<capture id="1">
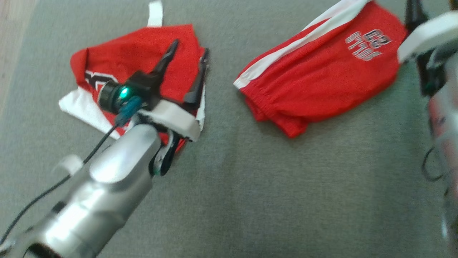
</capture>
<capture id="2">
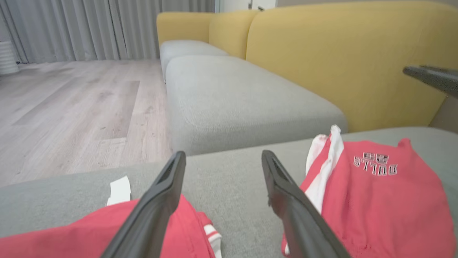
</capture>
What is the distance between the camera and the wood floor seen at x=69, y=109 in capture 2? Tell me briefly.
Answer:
132.2 centimeters, roughly.
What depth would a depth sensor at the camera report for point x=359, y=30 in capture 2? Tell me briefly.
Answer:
Its depth is about 67.0 centimeters.
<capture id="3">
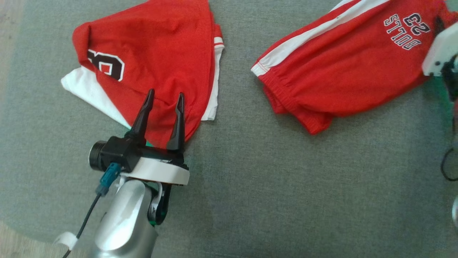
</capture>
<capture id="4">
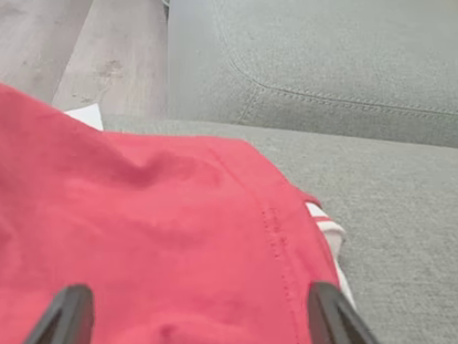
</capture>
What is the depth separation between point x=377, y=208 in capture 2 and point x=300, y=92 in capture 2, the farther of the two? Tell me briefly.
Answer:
The gap is 56.1 centimeters.
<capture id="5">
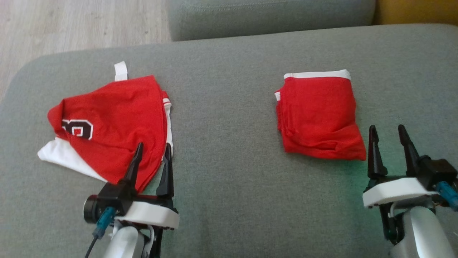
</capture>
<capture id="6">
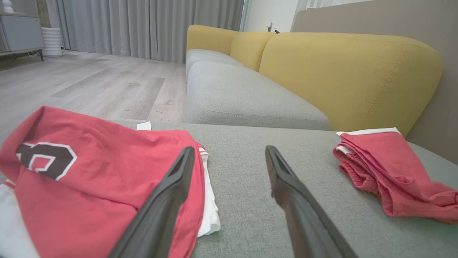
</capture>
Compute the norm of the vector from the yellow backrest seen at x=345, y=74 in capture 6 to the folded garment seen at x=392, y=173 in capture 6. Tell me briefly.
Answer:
Just about 65.9 centimeters.
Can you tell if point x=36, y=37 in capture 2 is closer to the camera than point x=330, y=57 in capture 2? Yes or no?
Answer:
No.
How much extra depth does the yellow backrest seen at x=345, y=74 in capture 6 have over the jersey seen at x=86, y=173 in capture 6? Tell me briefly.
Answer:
The gap is 59.1 centimeters.
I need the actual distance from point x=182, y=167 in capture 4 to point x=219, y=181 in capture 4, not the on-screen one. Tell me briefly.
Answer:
Straight line: 1.5 centimeters.
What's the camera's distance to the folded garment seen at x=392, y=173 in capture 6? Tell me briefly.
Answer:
It's roughly 22.5 centimeters from the lens.
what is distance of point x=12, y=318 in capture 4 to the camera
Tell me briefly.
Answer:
Looks like 11.5 centimeters.
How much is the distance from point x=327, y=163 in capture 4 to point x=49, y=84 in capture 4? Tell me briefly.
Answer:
My estimate is 113.7 centimeters.
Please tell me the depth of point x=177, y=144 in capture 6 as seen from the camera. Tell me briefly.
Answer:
The camera is 26.7 centimeters from point x=177, y=144 in capture 6.
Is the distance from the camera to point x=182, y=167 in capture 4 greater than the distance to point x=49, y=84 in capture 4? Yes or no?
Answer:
No.
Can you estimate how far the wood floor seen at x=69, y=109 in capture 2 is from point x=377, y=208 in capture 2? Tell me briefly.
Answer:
Straight line: 173.4 centimeters.
